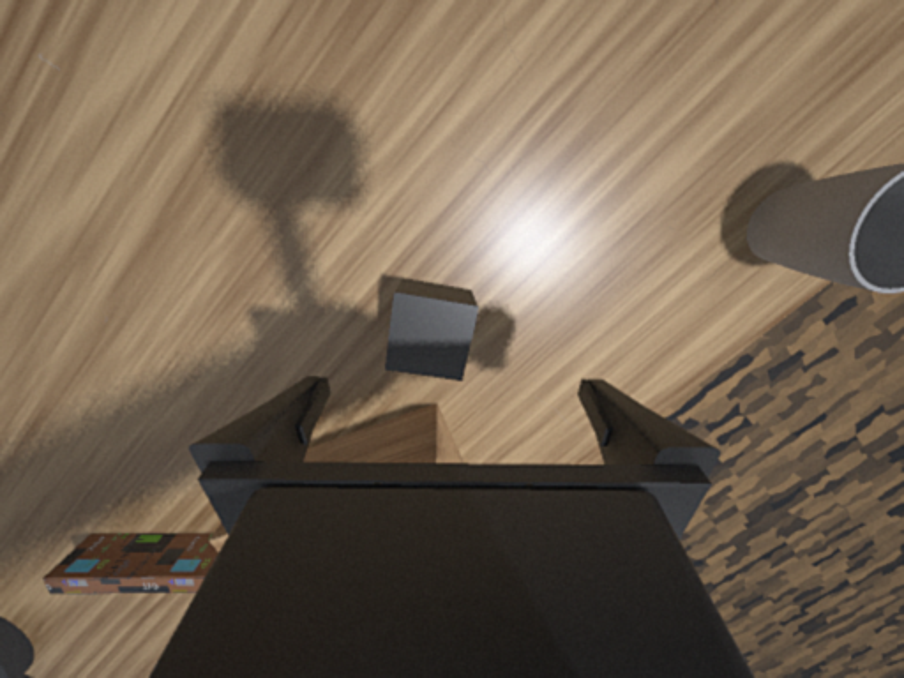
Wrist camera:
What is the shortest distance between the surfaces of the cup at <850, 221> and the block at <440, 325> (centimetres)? approximately 13.6 centimetres
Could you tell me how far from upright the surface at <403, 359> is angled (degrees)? approximately 90 degrees
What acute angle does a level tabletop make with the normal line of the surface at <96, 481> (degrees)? approximately 90 degrees
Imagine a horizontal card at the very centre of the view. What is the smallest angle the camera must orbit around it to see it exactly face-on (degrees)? approximately 20 degrees
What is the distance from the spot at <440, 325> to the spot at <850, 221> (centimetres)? approximately 15.6 centimetres
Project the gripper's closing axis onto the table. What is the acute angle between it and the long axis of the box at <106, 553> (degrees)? approximately 2 degrees
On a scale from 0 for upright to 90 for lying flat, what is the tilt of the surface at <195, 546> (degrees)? approximately 0 degrees
